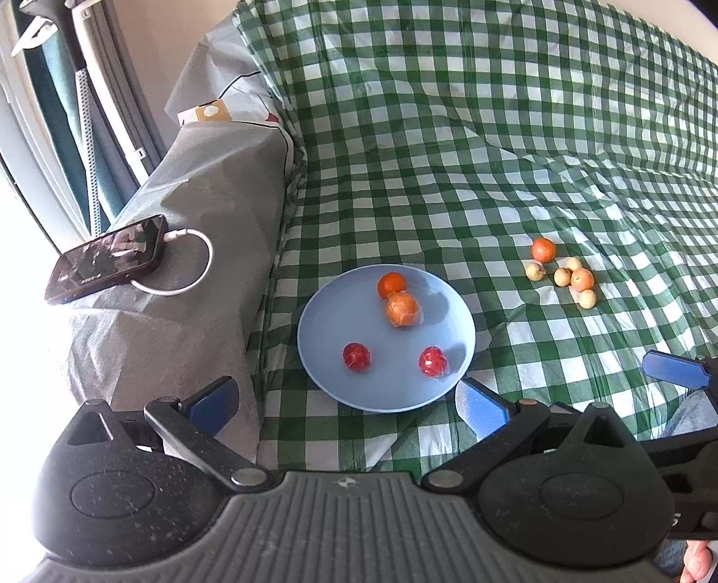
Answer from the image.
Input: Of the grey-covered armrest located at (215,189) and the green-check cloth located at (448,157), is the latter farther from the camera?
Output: Yes.
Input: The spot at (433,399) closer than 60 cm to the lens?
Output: Yes.
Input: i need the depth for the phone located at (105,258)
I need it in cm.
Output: 26.3 cm.
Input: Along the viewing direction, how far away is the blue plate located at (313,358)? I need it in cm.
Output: 34.7 cm.
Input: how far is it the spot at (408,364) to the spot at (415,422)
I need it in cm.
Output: 6.4 cm.
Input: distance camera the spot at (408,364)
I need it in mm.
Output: 348 mm.
